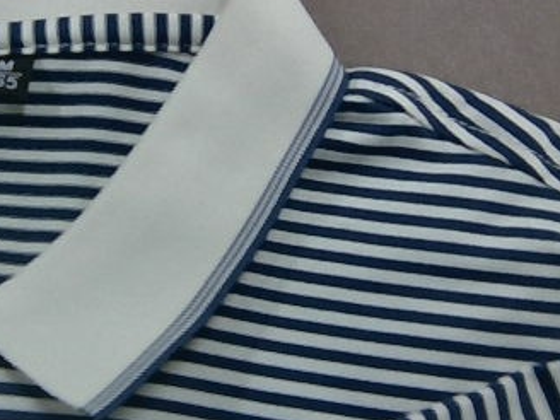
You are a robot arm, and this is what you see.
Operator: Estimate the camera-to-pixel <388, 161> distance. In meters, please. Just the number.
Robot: 0.215
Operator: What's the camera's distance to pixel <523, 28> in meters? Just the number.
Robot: 0.228
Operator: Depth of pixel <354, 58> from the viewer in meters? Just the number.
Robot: 0.223
